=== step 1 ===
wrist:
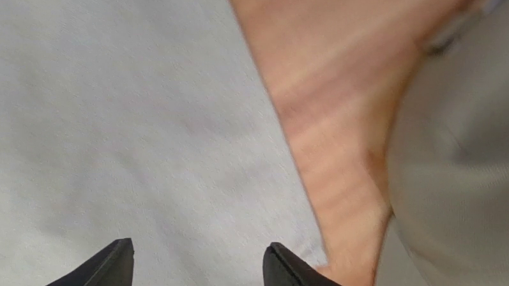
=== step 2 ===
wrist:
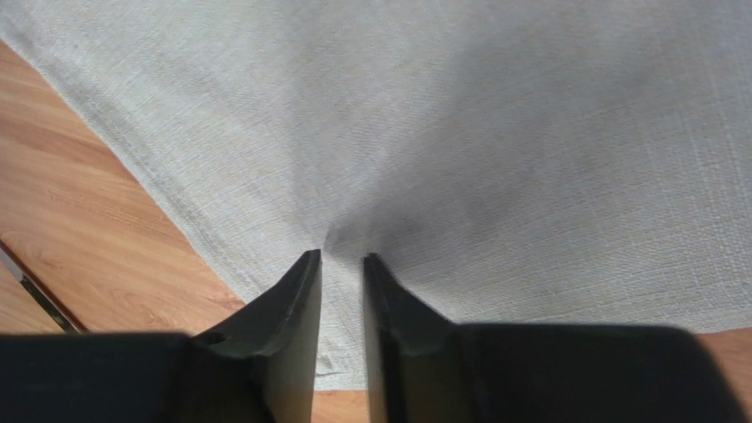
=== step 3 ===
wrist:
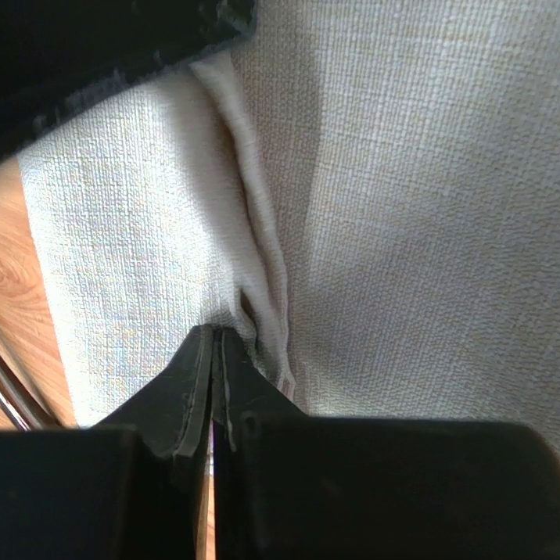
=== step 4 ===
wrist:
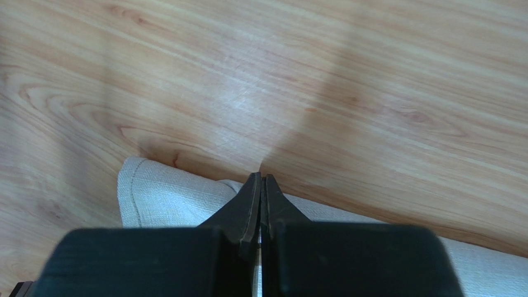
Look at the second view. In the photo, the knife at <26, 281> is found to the left of the gripper.
